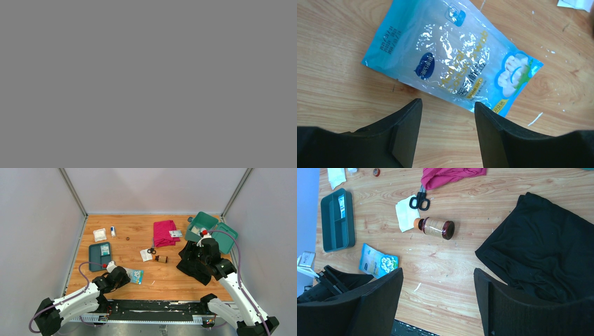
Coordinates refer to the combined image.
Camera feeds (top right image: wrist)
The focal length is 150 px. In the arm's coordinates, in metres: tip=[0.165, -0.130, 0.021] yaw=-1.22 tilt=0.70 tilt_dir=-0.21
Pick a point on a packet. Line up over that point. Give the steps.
Packet: pixel (451, 66)
Going straight down, the gripper lands at: (445, 102)
Error right in the picture ~ 0.002 m
Error up in the picture ~ 0.039 m
Picture right, in the arm's axes = (cos(yaw), sin(yaw)) = (cos(-1.22), sin(-1.22)) = (0.344, -0.939)
Picture up, in the arm's axes = (-sin(yaw), cos(yaw)) = (0.939, 0.344)
Move = error right * picture right + error up * picture up = 0.002 * (0.344, -0.939) + 0.039 * (0.939, 0.344) = (0.037, 0.012) m
Goal = tip + move = (0.165, -0.130) + (0.037, 0.012) = (0.202, -0.118) m
Length of the move = sqrt(0.037**2 + 0.012**2) = 0.039 m
Lined up already (within 0.02 m)? 0.039 >= 0.02, so no
